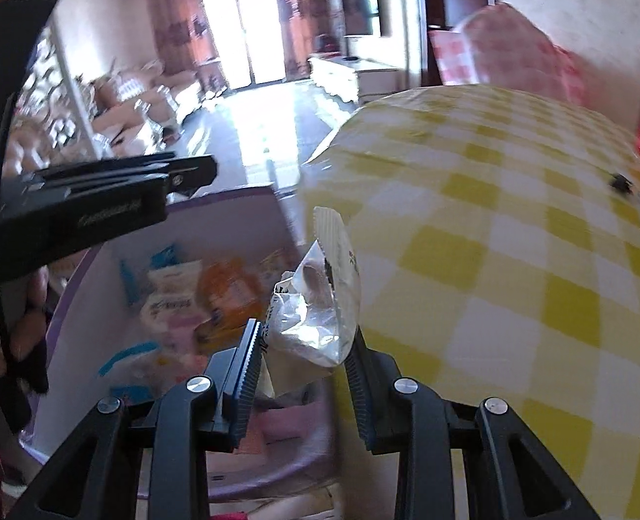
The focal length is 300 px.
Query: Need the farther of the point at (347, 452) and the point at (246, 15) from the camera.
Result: The point at (246, 15).
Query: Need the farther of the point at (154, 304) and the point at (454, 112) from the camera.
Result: The point at (454, 112).
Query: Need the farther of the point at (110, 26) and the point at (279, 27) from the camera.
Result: The point at (279, 27).
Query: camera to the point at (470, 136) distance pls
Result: 0.400 m.
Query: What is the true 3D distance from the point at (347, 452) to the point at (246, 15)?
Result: 5.516 m.
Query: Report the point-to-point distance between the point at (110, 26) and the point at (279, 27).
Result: 2.738 m.
